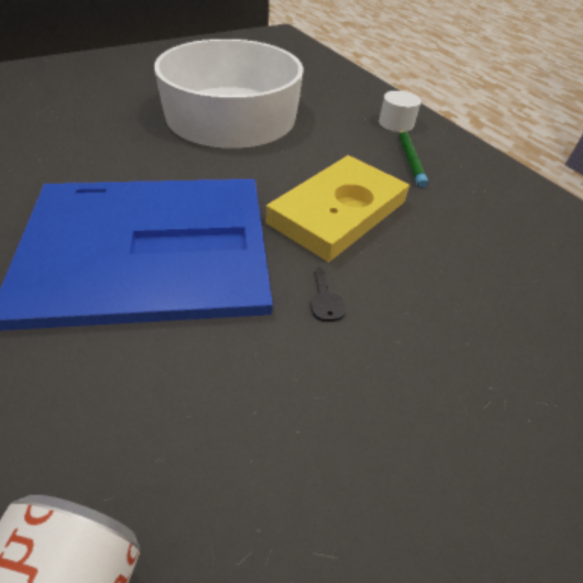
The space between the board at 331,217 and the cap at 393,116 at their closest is 101 millimetres.
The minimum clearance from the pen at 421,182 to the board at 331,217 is 27 millimetres.
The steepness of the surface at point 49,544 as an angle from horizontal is 9 degrees.
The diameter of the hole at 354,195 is 32 millimetres.
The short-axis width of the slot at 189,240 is 25 millimetres.
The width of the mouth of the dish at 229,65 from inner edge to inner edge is 136 millimetres.
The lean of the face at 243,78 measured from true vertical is 6 degrees.
